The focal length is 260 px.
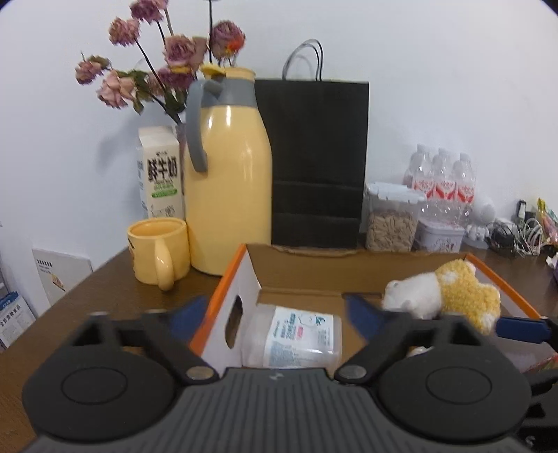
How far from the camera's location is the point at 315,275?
1.099 ft

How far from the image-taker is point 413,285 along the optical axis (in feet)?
0.801

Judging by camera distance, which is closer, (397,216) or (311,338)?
(311,338)

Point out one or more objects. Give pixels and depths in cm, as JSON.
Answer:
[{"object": "yellow thermos jug", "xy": [226, 181], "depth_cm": 34.6}, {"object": "black paper bag", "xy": [317, 163], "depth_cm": 46.7}, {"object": "tin", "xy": [441, 237], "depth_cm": 46.0}, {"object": "yellow mug", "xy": [158, 251], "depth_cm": 30.9}, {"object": "milk carton", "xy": [160, 170], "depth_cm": 43.0}]

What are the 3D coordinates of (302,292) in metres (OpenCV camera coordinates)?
(0.033, 0.080, 0.342)

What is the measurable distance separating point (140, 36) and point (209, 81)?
0.487m

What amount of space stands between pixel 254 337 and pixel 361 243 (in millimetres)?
384

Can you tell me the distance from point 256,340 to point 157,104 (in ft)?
2.019

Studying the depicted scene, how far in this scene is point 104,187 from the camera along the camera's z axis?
63.6 centimetres

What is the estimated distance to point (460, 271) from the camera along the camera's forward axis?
22.8 cm

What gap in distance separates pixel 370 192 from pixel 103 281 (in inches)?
19.13

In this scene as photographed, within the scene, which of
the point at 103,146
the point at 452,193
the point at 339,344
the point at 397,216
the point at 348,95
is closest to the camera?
the point at 339,344

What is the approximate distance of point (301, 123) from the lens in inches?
17.73

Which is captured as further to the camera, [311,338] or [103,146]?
[103,146]

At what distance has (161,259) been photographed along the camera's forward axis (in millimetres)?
303

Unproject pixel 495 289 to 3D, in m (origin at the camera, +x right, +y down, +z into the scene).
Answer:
(0.218, 0.056, 0.188)

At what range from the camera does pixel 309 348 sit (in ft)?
0.636

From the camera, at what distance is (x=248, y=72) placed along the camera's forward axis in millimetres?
332
